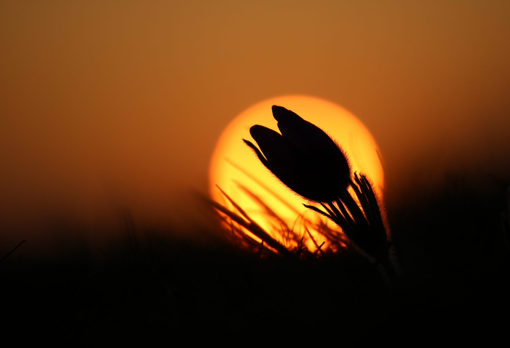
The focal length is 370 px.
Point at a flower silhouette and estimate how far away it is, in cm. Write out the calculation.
Location: (324, 180)
Endpoints: (273, 105), (395, 278)
Span in the image = sqrt((395 - 273)^2 + (278 - 105)^2) = 212 px
Physical span ≈ 8.0 cm
Depth = focal length * physical span / span in the image = 370 * 8.0 / 212 = 14.0 cm
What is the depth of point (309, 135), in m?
0.137
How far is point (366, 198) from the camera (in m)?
0.134
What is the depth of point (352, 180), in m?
0.139
